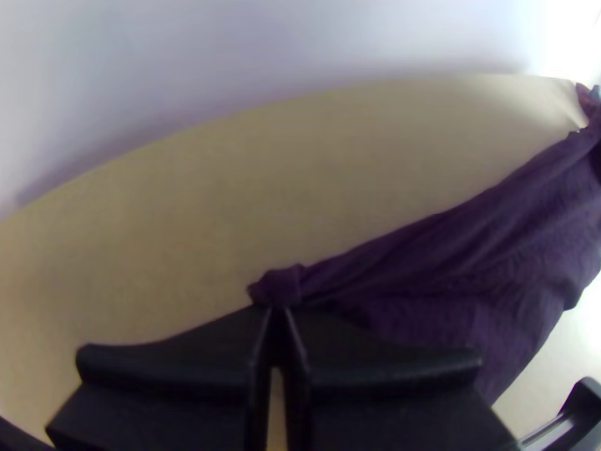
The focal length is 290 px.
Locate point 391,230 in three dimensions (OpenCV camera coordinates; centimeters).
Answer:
(6.7, 0.4, 20.4)

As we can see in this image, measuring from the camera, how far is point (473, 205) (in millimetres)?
209

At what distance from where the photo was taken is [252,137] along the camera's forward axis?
0.232m

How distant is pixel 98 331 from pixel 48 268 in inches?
3.26

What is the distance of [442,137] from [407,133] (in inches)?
1.52

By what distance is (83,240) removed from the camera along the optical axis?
19.0 centimetres

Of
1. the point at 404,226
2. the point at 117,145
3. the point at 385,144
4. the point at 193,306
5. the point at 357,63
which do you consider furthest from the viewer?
the point at 357,63

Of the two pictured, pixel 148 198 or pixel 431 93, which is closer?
pixel 148 198

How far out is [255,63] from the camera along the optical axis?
1.008ft

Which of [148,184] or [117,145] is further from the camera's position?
[117,145]

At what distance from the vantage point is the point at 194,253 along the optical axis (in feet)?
0.629

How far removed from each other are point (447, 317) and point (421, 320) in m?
0.020

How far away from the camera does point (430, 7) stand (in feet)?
0.975

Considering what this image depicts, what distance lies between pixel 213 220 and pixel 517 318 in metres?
0.246

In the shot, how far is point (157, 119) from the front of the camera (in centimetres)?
31.5

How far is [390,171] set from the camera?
225 mm

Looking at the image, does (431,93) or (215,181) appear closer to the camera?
(215,181)

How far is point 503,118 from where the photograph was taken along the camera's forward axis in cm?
27.0

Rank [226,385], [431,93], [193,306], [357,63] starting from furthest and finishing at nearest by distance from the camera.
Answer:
[357,63], [431,93], [193,306], [226,385]

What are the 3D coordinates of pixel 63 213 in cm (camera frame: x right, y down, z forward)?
(-21.7, -1.3, 19.8)

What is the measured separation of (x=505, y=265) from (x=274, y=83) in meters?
0.334

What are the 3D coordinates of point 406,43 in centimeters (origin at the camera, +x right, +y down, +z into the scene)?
(16.8, -27.7, 35.4)

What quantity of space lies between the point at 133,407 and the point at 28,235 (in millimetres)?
285
